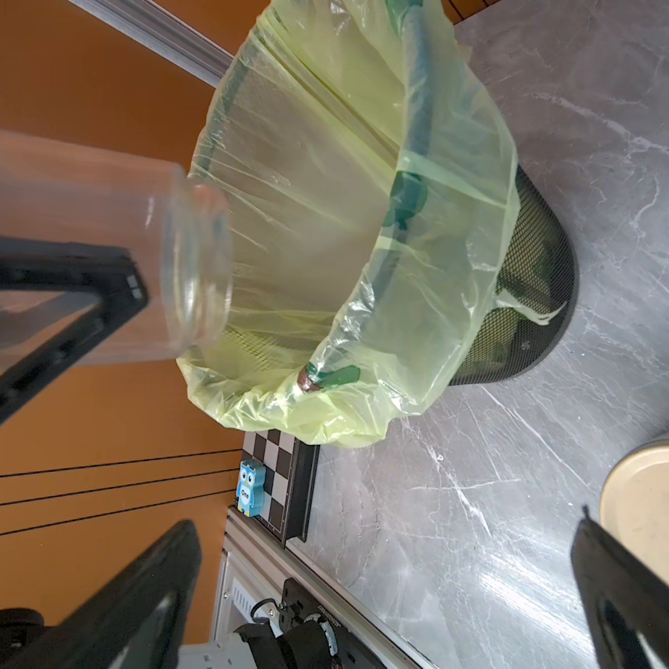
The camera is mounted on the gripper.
To center on the thin crinkled green bag @ (357, 147), the arm must translate left.
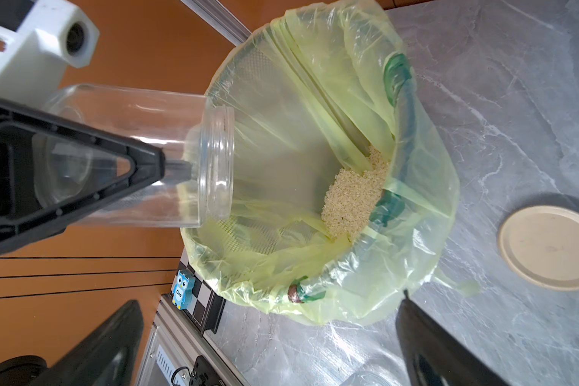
To center on the green bag @ (315, 83), the arm must translate right.
